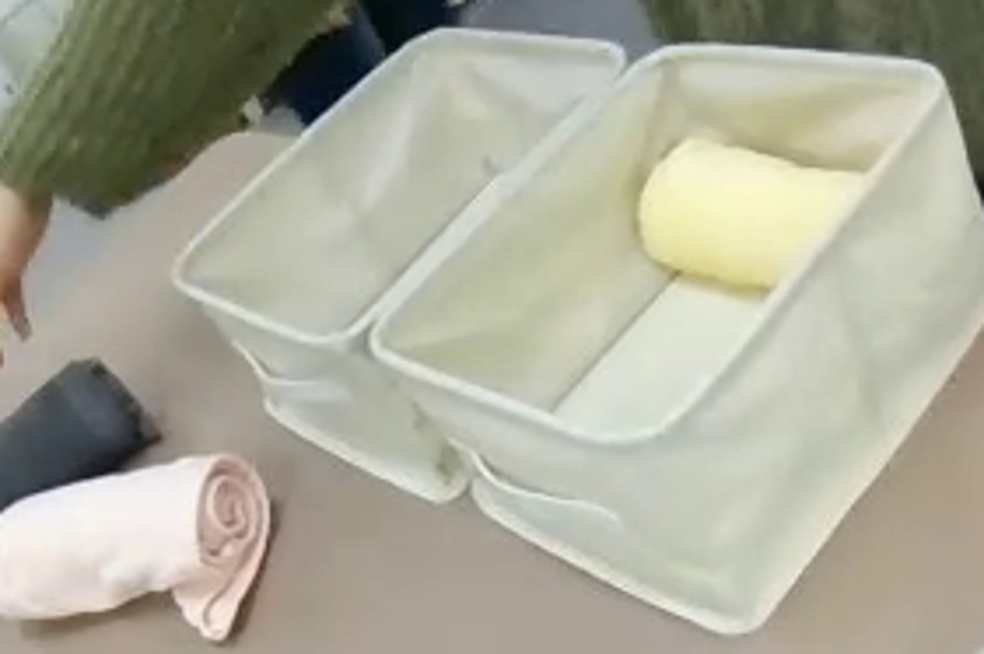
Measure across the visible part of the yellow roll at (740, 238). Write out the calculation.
Real size ≈ 7.9 cm
Edges: (729, 285), (760, 156)
Apparent size = √((760 − 729)² + (285 − 156)²) = 133 px
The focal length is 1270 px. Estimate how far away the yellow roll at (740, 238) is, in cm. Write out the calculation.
Depth = focal length × real size / apparent size = 1270 × 7.9 / 133 = 75.4 cm
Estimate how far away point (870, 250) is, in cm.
57.6
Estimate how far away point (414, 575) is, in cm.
74.7
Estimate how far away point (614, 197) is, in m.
0.757
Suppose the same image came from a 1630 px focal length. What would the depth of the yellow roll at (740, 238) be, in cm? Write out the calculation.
Depth = focal length × real size / apparent size = 1630 × 7.9 / 133 = 96.8 cm
